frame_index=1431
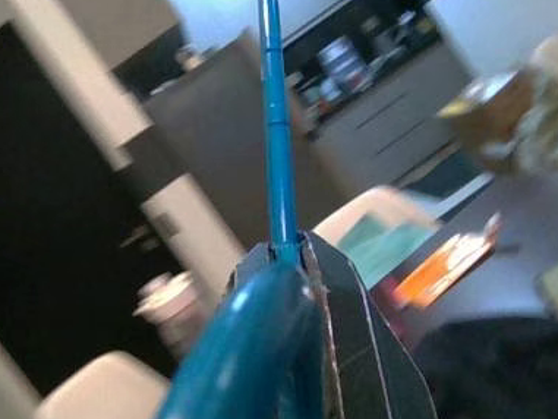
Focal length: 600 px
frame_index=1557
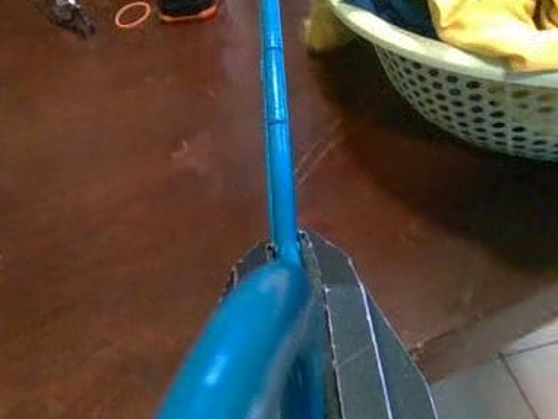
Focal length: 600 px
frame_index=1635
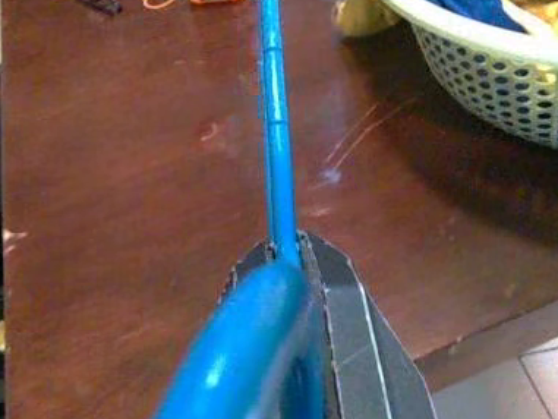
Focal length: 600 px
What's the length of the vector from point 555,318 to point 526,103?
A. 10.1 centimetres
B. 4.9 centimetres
A

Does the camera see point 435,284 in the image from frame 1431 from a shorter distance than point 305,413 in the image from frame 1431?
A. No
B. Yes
A

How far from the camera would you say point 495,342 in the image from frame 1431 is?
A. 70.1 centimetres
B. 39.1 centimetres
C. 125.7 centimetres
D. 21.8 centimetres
B

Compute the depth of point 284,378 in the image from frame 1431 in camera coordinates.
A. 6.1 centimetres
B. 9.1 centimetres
A

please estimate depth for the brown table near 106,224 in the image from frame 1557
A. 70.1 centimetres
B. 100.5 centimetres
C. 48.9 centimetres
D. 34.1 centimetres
D

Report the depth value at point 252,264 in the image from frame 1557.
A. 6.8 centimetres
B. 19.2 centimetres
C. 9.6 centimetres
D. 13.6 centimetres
C

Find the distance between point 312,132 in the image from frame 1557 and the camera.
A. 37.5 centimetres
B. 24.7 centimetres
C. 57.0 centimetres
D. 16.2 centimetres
A

